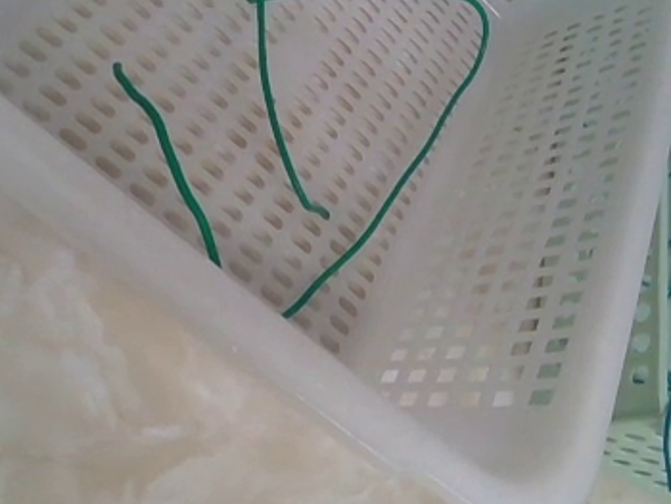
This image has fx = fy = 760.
What's the depth to the spot at (273, 343)?
Answer:
It's 17.9 centimeters away.
Based on this photo, what's the distance between the spot at (154, 355) and the spot at (185, 399)?
Answer:
Roughly 1.9 centimeters in a straight line.
Determine whether the spot at (524, 497) is positioned at a distance of less than 30 centimeters from the camera.
Answer:
yes
